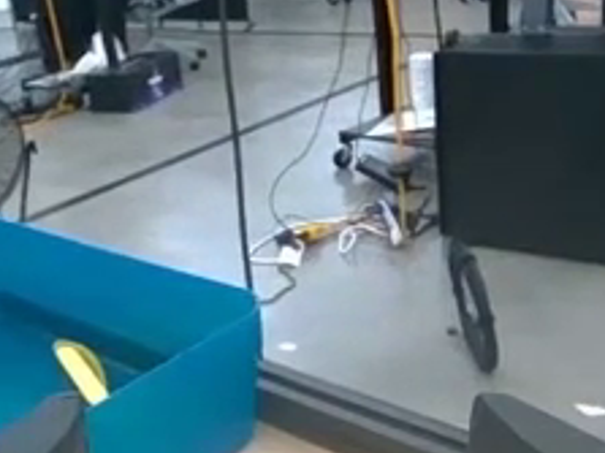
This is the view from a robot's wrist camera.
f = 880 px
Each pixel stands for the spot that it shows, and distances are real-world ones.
How far do you reckon the spot at x=598, y=408 is from the spot at x=107, y=272? Don't use digits. Answer: one hundred sixty-five centimetres
In terms of distance from the camera, does the spot at x=598, y=408 exceed the spot at x=603, y=196? True or false? Answer: false
Can you tell if the spot at x=259, y=82 is more than 860 centimetres away from the camera? True or false? Answer: false
Is the spot at x=478, y=340 at a shallower depth than the spot at x=107, y=272? True or false? Answer: false
Say the depth of the spot at x=381, y=335. Don't use digits. Answer: two hundred twenty-six centimetres
Measure the straight-line distance from the spot at x=259, y=82 to the spot at x=478, y=340. Don't use digits. Answer: three hundred thirteen centimetres
How far is the spot at x=592, y=307 from me, looking through this camera? Don't use digits. Answer: two hundred thirty centimetres
